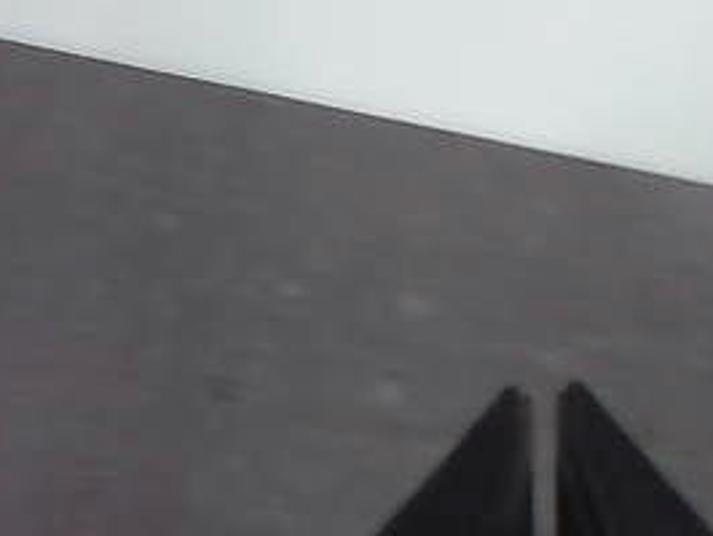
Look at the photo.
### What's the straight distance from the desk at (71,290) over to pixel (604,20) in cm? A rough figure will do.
They're about 39cm apart.

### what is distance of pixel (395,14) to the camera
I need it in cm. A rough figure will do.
About 77cm from the camera.

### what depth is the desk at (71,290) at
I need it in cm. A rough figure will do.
61cm or so.

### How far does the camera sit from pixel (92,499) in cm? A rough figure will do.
I'd say 51cm.

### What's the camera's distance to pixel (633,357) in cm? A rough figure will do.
67cm from the camera.

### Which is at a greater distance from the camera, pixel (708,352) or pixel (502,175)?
The farther one is pixel (502,175).

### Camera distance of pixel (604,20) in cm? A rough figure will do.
Pixel (604,20) sits about 78cm away.

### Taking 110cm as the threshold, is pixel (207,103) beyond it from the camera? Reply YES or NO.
NO.

